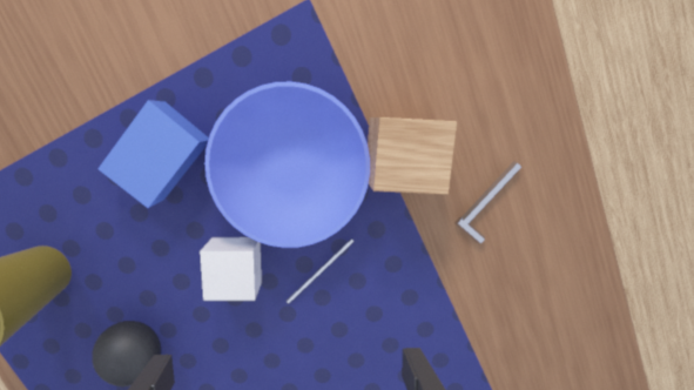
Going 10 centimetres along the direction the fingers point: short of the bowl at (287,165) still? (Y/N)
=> Y
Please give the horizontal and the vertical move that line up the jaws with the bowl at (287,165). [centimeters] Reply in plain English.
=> Slide 0.9 centimetres left and 6.0 centimetres up.
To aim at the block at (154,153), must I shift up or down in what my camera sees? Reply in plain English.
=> Move the hand up.
